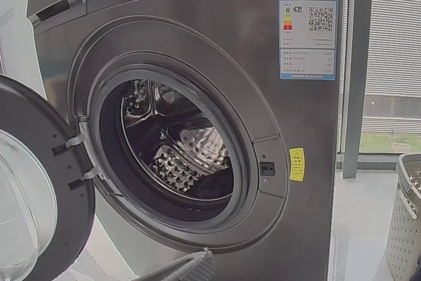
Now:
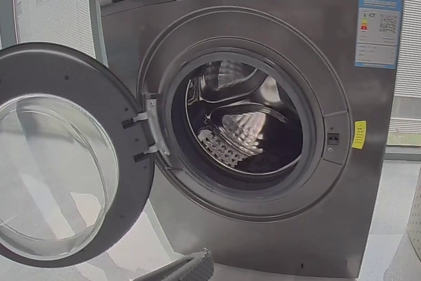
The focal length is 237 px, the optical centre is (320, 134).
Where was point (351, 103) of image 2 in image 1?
[282, 127]
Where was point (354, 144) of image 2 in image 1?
[292, 175]
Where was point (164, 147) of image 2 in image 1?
[102, 173]
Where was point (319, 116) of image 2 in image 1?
[248, 141]
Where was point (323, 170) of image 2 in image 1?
[263, 203]
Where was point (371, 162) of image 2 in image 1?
[318, 193]
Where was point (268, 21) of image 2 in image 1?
[175, 30]
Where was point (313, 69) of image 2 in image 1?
[233, 85]
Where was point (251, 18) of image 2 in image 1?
[158, 28]
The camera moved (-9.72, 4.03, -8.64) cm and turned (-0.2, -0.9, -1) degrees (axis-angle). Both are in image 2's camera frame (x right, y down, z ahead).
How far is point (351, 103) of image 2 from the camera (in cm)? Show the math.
In image 1: (282, 127)
Lens distortion: small
Without the rotation = (282, 127) rotated by (0.2, 0.9, 1) degrees = (286, 126)
Disparity in x = 286 - 351 = -65 px
Pixels from centre = 286 - 320 = -34 px
Depth = (focal length · move right - pixels from centre · move ahead) / disparity = (237 · (-9.72) - (-34) · (-8.64)) / (-65) = (-2303.64 - 293.76) / (-65) = -2597.4 / (-65) = 40.0 cm
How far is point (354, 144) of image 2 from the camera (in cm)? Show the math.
In image 1: (292, 175)
Lens distortion: small
Without the rotation = (292, 175) rotated by (0.2, 0.9, 1) degrees = (295, 174)
Disparity in x = 295 - 354 = -59 px
Pixels from centre = 295 - 320 = -25 px
Depth = (focal length · move right - pixels from centre · move ahead) / disparity = (237 · (-9.72) - (-25) · (-8.64)) / (-59) = (-2303.64 - 216) / (-59) = -2519.64 / (-59) = 42.7 cm
